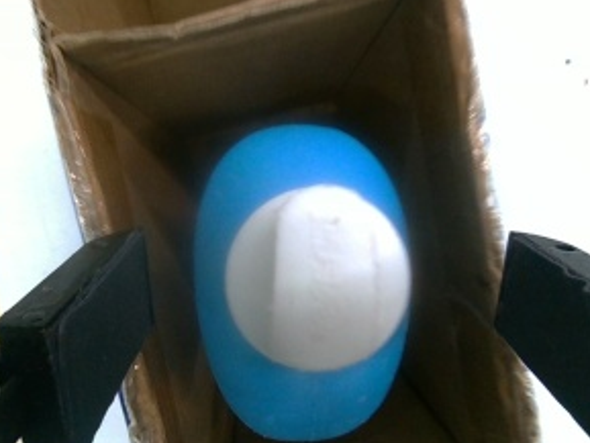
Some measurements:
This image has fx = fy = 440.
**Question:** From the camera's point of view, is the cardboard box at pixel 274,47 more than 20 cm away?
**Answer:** no

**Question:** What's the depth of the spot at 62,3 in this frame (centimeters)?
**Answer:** I'd estimate 11.0 cm.

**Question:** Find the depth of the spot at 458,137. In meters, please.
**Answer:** The spot at 458,137 sits about 0.113 m away.

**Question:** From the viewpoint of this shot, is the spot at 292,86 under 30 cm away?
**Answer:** yes

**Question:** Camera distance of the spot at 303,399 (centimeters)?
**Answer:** Looks like 10.2 cm.

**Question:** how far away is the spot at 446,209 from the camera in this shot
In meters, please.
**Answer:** Estimated at 0.126 m.

